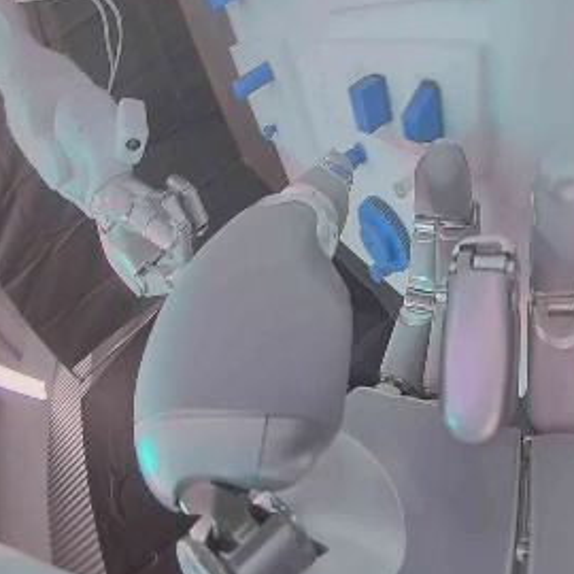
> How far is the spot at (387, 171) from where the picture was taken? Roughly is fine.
Approximately 7 inches
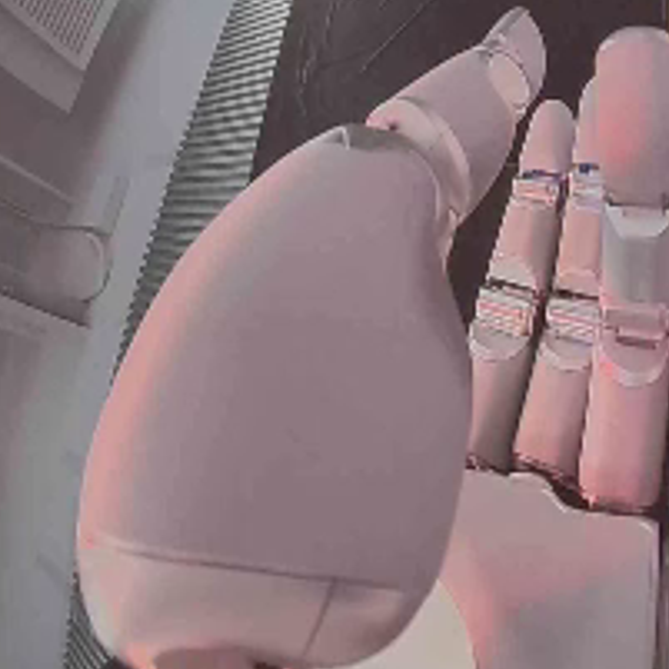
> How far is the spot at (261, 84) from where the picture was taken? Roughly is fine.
Approximately 49 inches
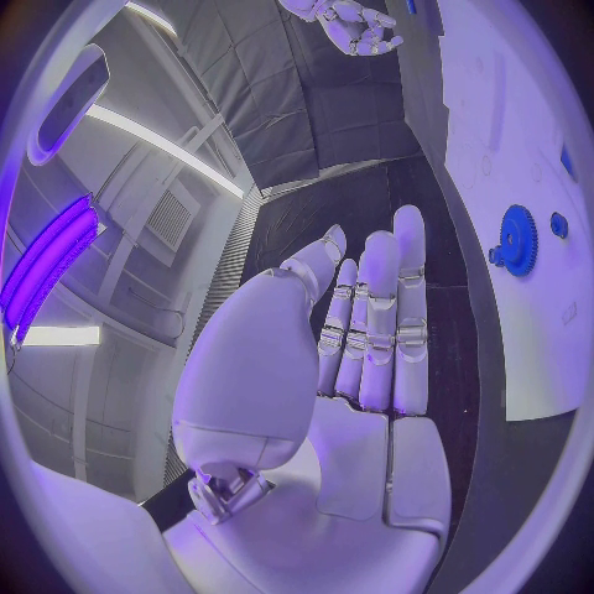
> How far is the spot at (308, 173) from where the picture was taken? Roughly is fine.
Approximately 49 inches
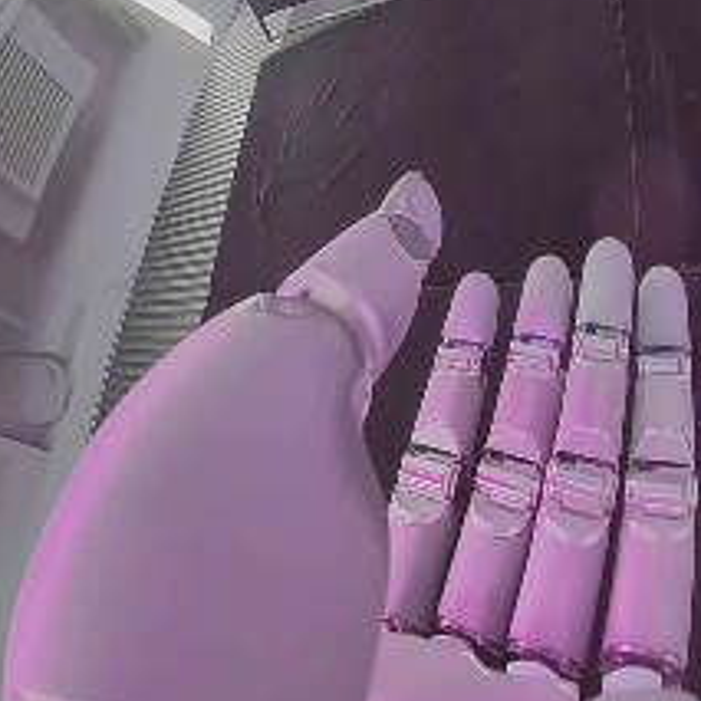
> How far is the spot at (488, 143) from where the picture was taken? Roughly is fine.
Approximately 34 inches
